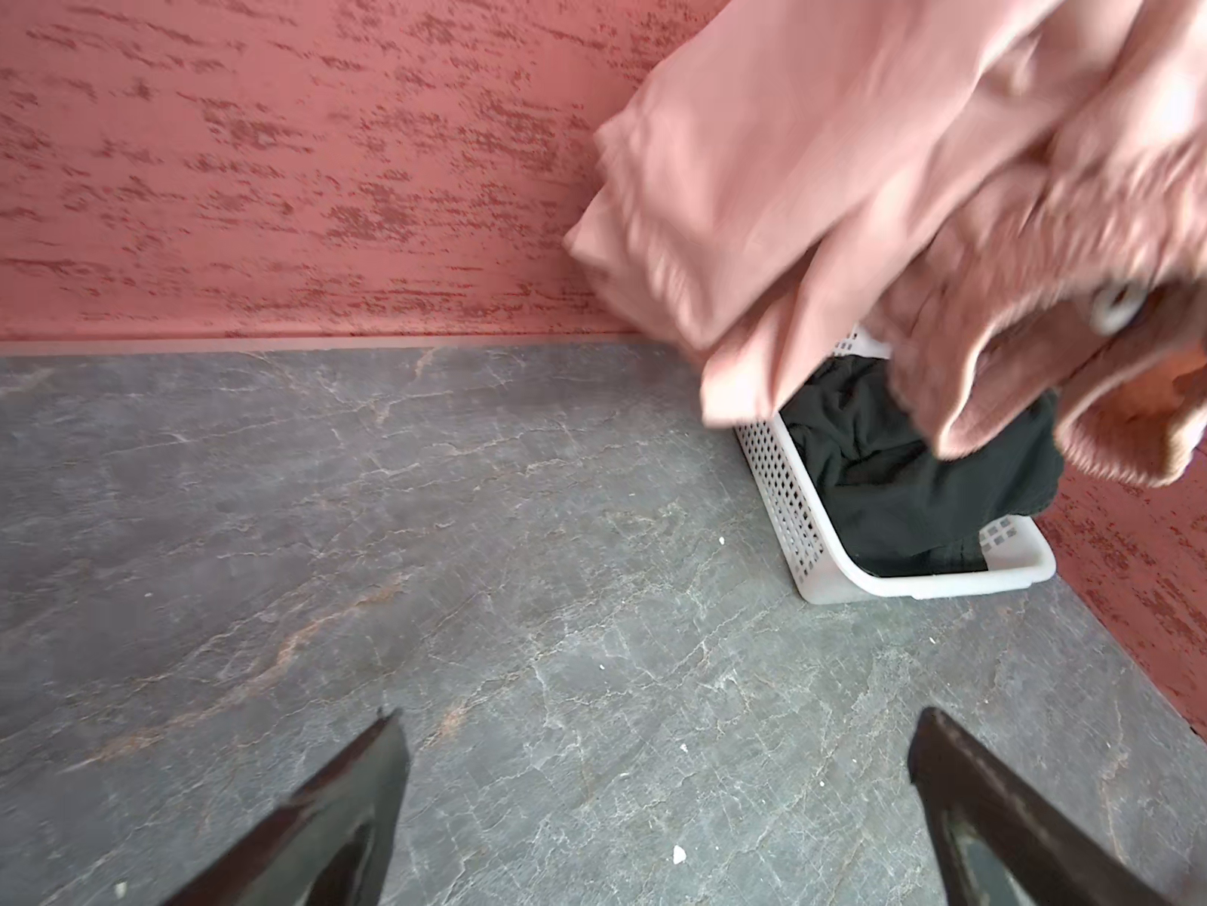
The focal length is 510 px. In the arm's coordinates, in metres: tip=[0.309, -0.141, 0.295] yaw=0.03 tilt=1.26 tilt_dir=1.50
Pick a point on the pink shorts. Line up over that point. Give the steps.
Pink shorts: pixel (882, 158)
Where the gripper would land: below the picture
Gap right in the picture ≈ 0.080 m
Gap up in the picture ≈ 0.200 m
Picture right, in the arm's axes = (cos(yaw), sin(yaw)) = (cos(0.03), sin(0.03)) = (1.000, 0.030)
Picture up, in the arm's axes = (-sin(yaw), cos(yaw)) = (-0.030, 1.000)
Move = gap right · picture right + gap up · picture up = 0.080 · (1.000, 0.030) + 0.200 · (-0.030, 1.000) = (0.074, 0.202) m
Goal = tip + move = (0.309, -0.141) + (0.074, 0.202) = (0.383, 0.061) m
Distance to move = √(0.074² + 0.202²) = 0.215 m
Already lined up (within 0.02 m)? 0.215 ≥ 0.02, so no
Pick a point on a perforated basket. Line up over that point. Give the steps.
Perforated basket: pixel (794, 500)
Where the gripper would land: below the picture
Gap right in the picture ≈ 0.204 m
Gap up in the picture ≈ 0.266 m
Picture right, in the arm's axes = (cos(yaw), sin(yaw)) = (cos(0.03), sin(0.03)) = (1.000, 0.030)
Picture up, in the arm's axes = (-sin(yaw), cos(yaw)) = (-0.030, 1.000)
Move = gap right · picture right + gap up · picture up = 0.204 · (1.000, 0.030) + 0.266 · (-0.030, 1.000) = (0.196, 0.272) m
Goal = tip + move = (0.309, -0.141) + (0.196, 0.272) = (0.505, 0.131) m
Distance to move = √(0.196² + 0.272²) = 0.335 m
Already lined up (within 0.02 m)? 0.335 ≥ 0.02, so no
